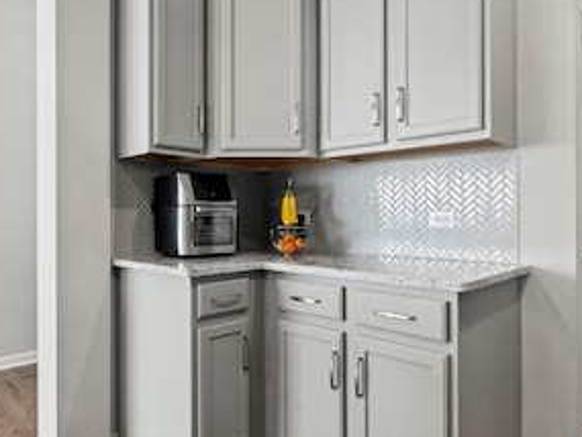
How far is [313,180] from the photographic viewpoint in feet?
9.12

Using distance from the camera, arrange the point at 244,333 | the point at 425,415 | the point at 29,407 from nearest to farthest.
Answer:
1. the point at 425,415
2. the point at 244,333
3. the point at 29,407

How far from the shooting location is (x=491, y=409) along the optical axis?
5.93ft

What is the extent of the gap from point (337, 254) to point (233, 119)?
91 cm

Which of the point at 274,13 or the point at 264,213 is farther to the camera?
the point at 264,213

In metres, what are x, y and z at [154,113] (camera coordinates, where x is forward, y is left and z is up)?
(2.13, 0.63, 0.47)

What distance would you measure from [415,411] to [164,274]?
1.10 m

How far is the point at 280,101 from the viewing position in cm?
228

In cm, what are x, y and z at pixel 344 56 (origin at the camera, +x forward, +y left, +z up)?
(223, -23, 75)

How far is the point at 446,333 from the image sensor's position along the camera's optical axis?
5.25ft

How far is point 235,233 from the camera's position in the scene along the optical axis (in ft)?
8.31

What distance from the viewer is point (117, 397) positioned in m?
2.33

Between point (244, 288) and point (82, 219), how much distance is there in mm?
822

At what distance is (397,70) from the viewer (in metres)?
2.06

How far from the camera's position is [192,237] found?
232 centimetres

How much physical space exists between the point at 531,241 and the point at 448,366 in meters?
0.72

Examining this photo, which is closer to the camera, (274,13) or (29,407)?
(274,13)

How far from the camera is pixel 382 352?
5.75ft

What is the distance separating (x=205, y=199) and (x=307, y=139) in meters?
0.58

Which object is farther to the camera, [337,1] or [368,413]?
[337,1]

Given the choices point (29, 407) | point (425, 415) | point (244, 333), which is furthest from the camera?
point (29, 407)

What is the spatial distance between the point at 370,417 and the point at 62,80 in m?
1.91

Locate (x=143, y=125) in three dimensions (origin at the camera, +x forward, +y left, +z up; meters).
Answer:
(2.15, 0.68, 0.42)
